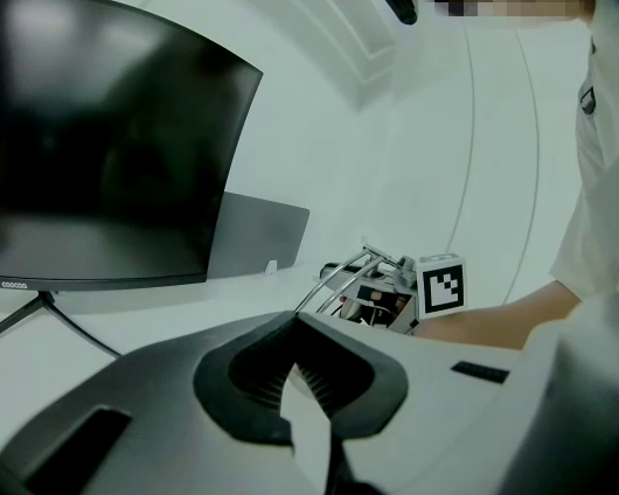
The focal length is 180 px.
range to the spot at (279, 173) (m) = 0.533
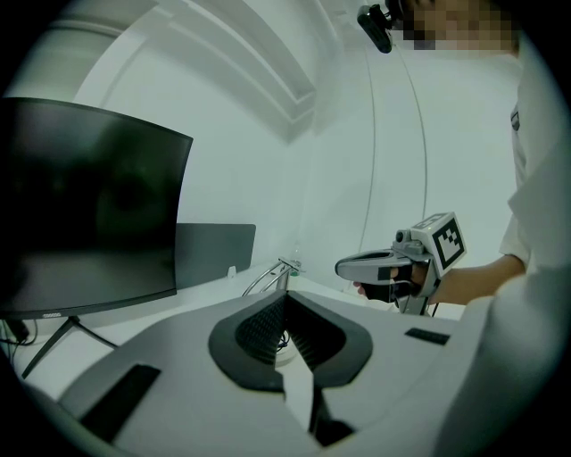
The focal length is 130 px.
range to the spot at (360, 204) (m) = 0.668
